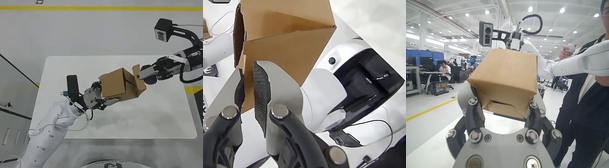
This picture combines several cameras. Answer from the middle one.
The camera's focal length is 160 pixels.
[request] Which has the larger depth value, the spot at (228, 119) or the spot at (339, 32)?
[reply] spot at (339, 32)
[request] Estimate the distance between the camera and the spot at (374, 110). [m] Just the number.
[reply] 1.000
[request] Which of these two is further from the camera: the spot at (380, 28), the spot at (351, 123)?
[reply] spot at (351, 123)
[request] depth check: the spot at (395, 136) beyond the spot at (227, 119)? Answer yes or no.
[reply] yes
